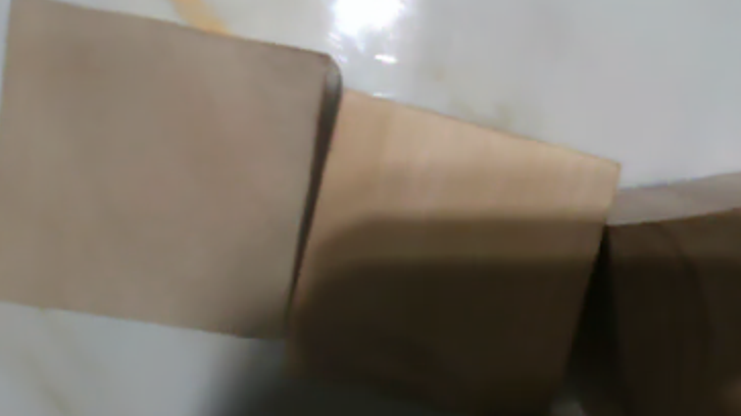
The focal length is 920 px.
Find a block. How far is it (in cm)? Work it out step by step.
Pixel: (460, 217)
Edges: (310, 228), (583, 299)
Size in the image = sqrt((583 - 310)^2 + (299 - 228)^2) = 282 px
Actual size: about 5.7 cm
Distance from the camera = focal length * actual size / size in the image = 920 * 5.7 / 282 = 18.6 cm
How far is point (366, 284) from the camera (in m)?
0.19
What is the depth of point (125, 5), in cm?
22.7
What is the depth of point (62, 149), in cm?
17.4
